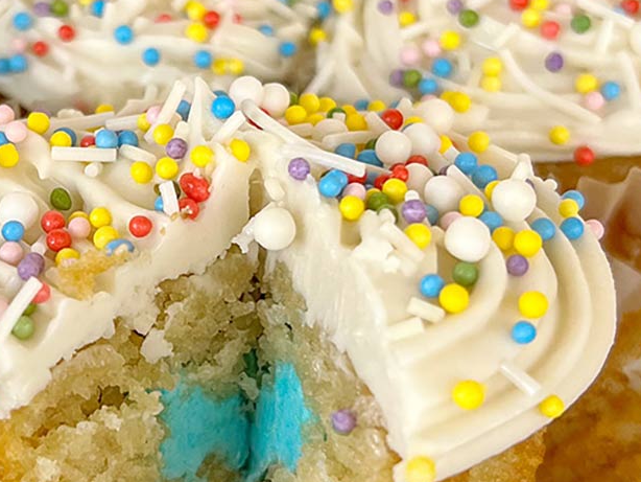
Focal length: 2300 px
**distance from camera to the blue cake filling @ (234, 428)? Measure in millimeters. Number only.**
266

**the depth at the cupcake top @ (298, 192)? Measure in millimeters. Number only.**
247

